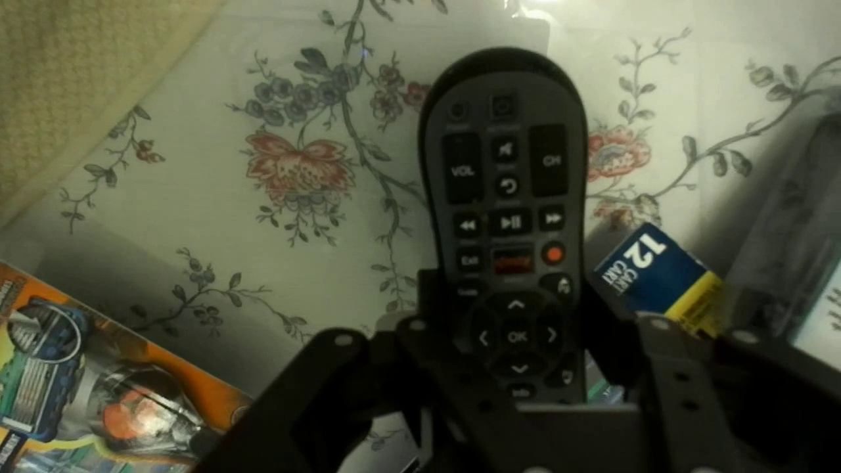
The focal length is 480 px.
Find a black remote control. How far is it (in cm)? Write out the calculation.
Location: (503, 122)
Endpoints: (434, 225), (583, 226)
Apparent size = √((583 − 434)² + (226 − 225)²) = 149 px
Real size ≈ 4.4 cm
Depth = focal length × real size ÷ apparent size = 480 × 4.4 ÷ 149 = 14.2 cm
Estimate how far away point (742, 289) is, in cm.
17.1
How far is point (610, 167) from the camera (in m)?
0.176
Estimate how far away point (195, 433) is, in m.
0.186
